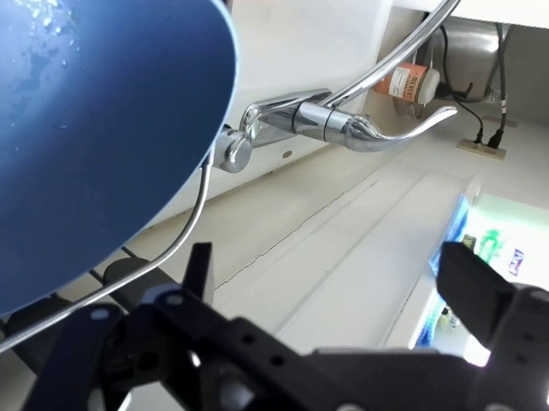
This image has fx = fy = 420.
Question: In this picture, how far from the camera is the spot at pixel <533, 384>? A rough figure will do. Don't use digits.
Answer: eight centimetres

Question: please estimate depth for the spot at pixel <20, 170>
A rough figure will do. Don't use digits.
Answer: twenty-two centimetres

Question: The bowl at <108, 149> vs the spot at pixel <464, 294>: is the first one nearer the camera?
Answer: no

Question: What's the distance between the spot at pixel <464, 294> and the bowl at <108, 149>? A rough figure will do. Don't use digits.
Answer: nineteen centimetres

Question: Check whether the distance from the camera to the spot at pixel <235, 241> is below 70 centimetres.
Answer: yes

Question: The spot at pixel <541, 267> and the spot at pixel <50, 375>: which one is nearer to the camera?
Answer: the spot at pixel <50, 375>

